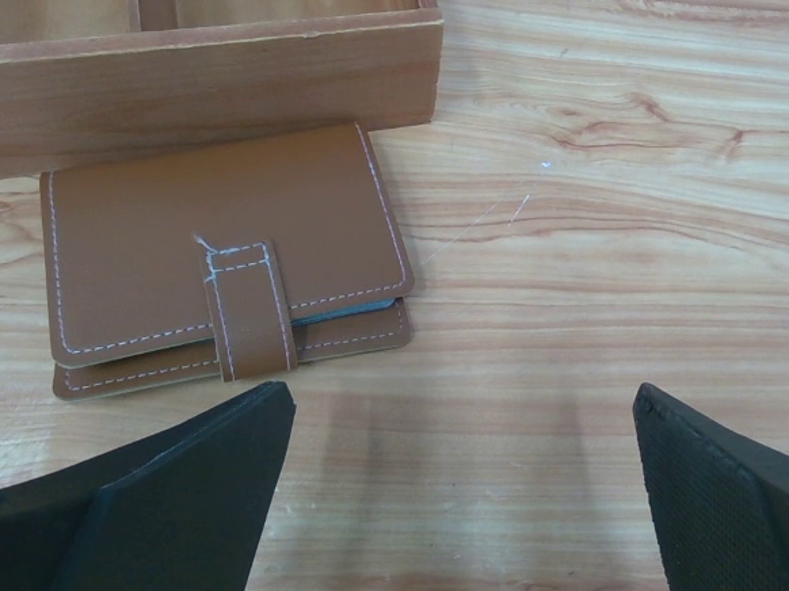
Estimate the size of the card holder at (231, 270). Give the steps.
Actual size: about 10.3 cm
Edge pixels: (48, 291), (399, 234)
Size in the image = sqrt((399 - 48)^2 + (291 - 234)^2) = 356 px
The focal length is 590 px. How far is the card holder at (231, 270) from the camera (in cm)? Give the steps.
Depth = focal length * actual size / size in the image = 590 * 10.3 / 356 = 17.1 cm
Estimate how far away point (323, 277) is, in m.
0.182
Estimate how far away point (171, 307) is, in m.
0.168
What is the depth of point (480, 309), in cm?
20.2
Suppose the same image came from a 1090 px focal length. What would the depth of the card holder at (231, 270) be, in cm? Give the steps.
Depth = focal length * actual size / size in the image = 1090 * 10.3 / 356 = 31.5 cm
